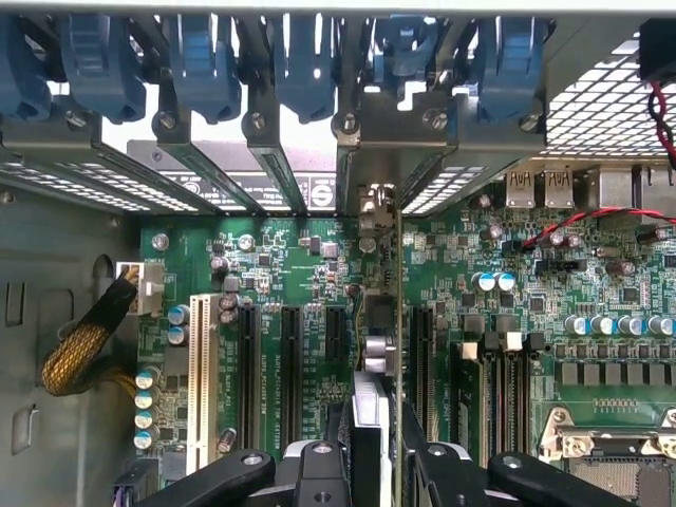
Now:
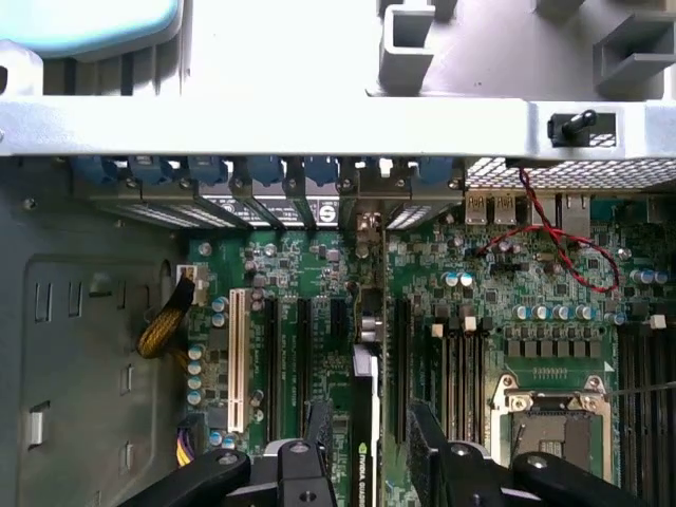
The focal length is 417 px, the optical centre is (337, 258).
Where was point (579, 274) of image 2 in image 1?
[652, 274]
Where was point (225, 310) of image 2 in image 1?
[185, 322]
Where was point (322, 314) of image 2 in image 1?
[315, 327]
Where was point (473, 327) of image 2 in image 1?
[518, 347]
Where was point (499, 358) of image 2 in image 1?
[547, 385]
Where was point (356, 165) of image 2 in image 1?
[366, 89]
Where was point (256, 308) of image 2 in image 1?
[226, 320]
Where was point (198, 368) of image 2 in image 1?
[148, 399]
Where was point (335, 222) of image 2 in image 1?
[332, 206]
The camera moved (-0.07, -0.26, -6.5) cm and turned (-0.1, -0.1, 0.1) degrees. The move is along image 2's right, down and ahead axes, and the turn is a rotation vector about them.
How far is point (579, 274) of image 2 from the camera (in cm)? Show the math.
In image 1: (652, 274)
Lens distortion: small
Without the rotation = (652, 274) rotated by (0.1, 0.1, -0.1) degrees = (653, 273)
Shift in x = 653 − 579 = 74 px
Pixels from centre = 653 − 337 = 316 px
Depth = (focal length × move right − pixels from centre × move ahead) ÷ shift = (417 × (-0.07) − 316 × (-6.5)) ÷ 74 = (-29.19 − (-2054)) ÷ 74 = 2024.81 ÷ 74 = 27.4 cm
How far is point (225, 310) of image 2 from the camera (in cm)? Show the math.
In image 1: (185, 322)
Lens distortion: small
Without the rotation = (185, 322) rotated by (0.1, 0.1, -0.1) degrees = (186, 321)
Shift in x = 186 − 225 = -39 px
Pixels from centre = 186 − 337 = -151 px
Depth = (focal length × move right − pixels from centre × move ahead) ÷ shift = (417 × (-0.07) − (-151) × (-6.5)) ÷ (-39) = (-29.19 − 981.5) ÷ (-39) = -1010.69 ÷ (-39) = 25.9 cm
